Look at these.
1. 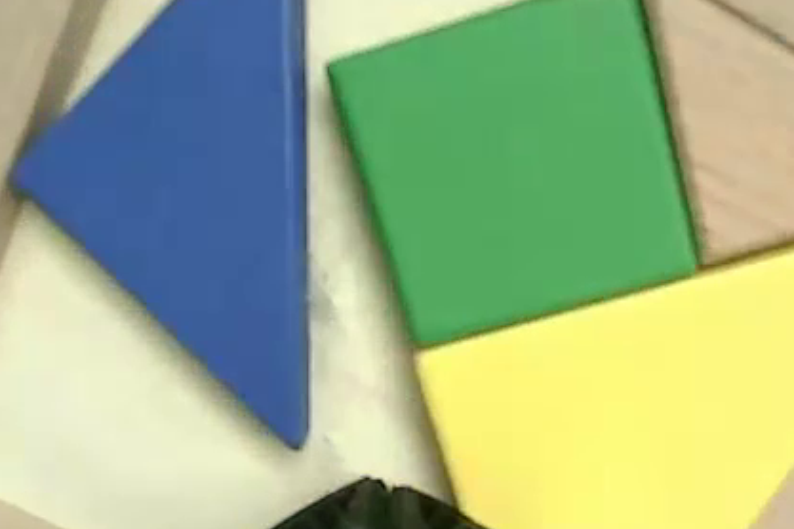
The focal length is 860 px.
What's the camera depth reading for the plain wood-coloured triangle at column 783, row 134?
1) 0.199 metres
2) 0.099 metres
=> 2)
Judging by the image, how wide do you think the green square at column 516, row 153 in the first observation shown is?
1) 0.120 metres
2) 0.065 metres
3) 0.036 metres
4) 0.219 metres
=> 3)
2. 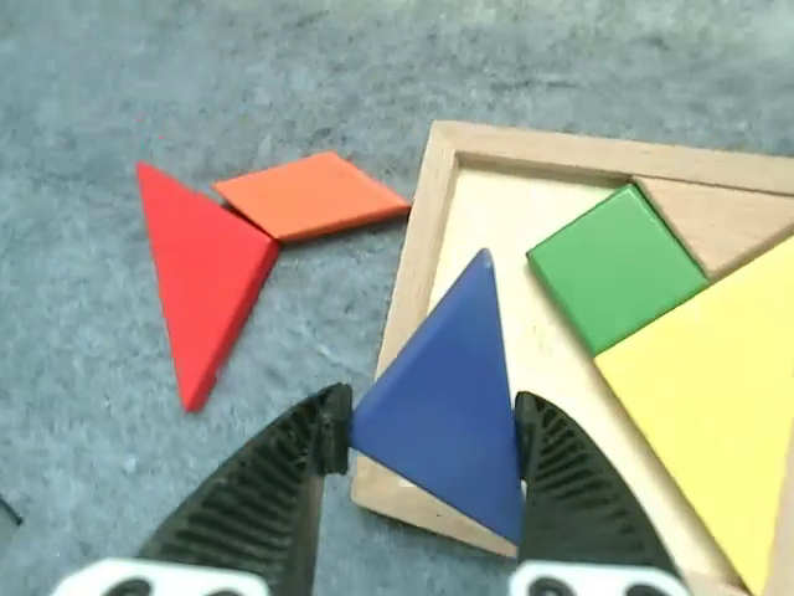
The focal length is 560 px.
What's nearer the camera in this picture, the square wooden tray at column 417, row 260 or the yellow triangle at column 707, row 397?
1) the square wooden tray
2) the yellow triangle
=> 2)
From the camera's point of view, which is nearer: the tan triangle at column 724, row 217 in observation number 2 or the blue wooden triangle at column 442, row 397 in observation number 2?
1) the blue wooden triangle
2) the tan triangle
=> 1)
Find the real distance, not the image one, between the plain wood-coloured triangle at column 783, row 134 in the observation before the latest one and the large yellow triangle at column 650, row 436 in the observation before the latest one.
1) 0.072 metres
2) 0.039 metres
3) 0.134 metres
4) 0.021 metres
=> 2)
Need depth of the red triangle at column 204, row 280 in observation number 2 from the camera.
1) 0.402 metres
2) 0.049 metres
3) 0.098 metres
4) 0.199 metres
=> 4)
